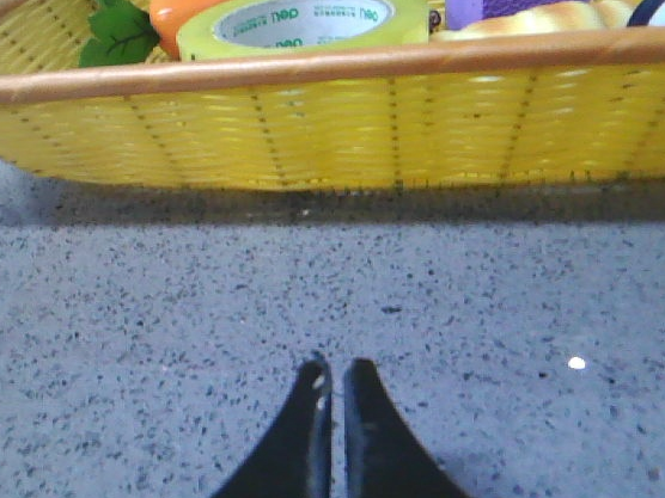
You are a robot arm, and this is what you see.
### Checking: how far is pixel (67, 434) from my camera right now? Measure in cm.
16.9 cm.

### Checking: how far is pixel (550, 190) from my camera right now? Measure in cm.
23.7 cm.

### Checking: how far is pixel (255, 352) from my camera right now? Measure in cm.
18.6 cm.

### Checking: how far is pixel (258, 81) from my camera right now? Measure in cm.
18.5 cm.

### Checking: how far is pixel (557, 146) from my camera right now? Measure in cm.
20.6 cm.

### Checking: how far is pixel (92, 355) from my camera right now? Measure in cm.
19.2 cm.

